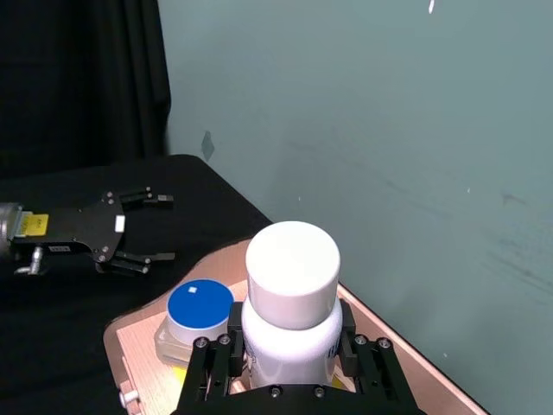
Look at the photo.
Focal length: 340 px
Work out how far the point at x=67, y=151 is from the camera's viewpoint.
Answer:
85.0 cm.
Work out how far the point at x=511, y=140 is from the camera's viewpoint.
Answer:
29.0 cm.
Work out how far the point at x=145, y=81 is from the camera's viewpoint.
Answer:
87.6 cm.
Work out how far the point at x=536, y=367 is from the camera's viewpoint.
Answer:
31.9 cm.
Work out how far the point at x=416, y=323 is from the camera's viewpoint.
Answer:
42.3 cm.
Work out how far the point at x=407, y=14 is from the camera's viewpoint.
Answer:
33.7 cm.
